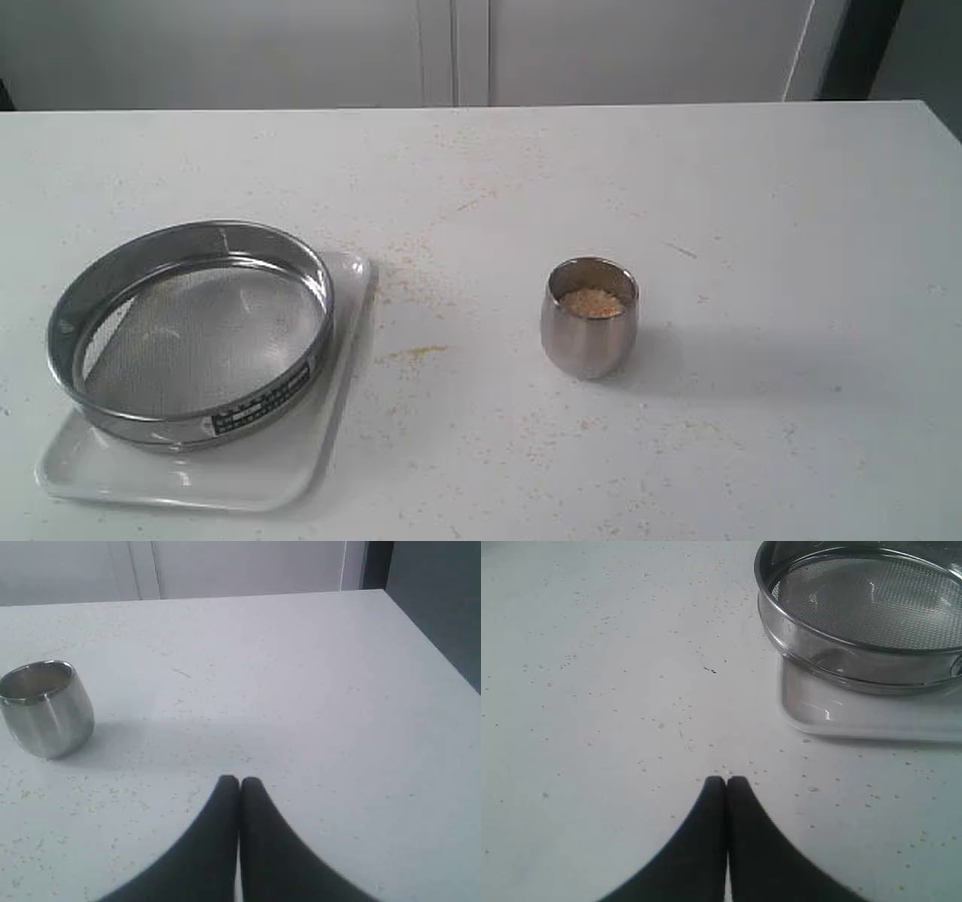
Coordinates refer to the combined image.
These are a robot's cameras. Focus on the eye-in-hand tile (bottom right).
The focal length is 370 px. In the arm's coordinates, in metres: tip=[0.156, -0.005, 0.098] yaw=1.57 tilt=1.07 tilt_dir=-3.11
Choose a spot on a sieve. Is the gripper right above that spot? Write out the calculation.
Sieve: pixel (872, 609)
Where the gripper would land: (732, 896)
Offset right in the image ≈ 0.129 m
Offset up in the image ≈ 0.228 m
Image right, in the arm's axes = (cos(yaw), sin(yaw)) = (cos(1.57), sin(1.57)) = (0.001, 1.000)
Image up, in the arm's axes = (-sin(yaw), cos(yaw)) = (-1.000, 0.001)
Move = offset right × image right + offset up × image up = 0.129 × (0.001, 1.000) + 0.228 × (-1.000, 0.001) = (-0.228, 0.129) m
Target = tip + move = (0.156, -0.005) + (-0.228, 0.129) = (-0.072, 0.124) m
Length of the move = √((-0.228)² + 0.129²) = 0.262 m
Lined up (within 0.02 m)? 0.262 ≥ 0.02, so no
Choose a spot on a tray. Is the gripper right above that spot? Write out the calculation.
Tray: pixel (857, 722)
Where the gripper would land: (732, 896)
Offset right in the image ≈ 0.093 m
Offset up in the image ≈ 0.113 m
Image right, in the arm's axes = (cos(yaw), sin(yaw)) = (cos(1.57), sin(1.57)) = (0.001, 1.000)
Image up, in the arm's axes = (-sin(yaw), cos(yaw)) = (-1.000, 0.001)
Move = offset right × image right + offset up × image up = 0.093 × (0.001, 1.000) + 0.113 × (-1.000, 0.001) = (-0.113, 0.093) m
Target = tip + move = (0.156, -0.005) + (-0.113, 0.093) = (0.043, 0.088) m
Length of the move = √((-0.113)² + 0.093²) = 0.146 m
Lined up (within 0.02 m)? 0.146 ≥ 0.02, so no
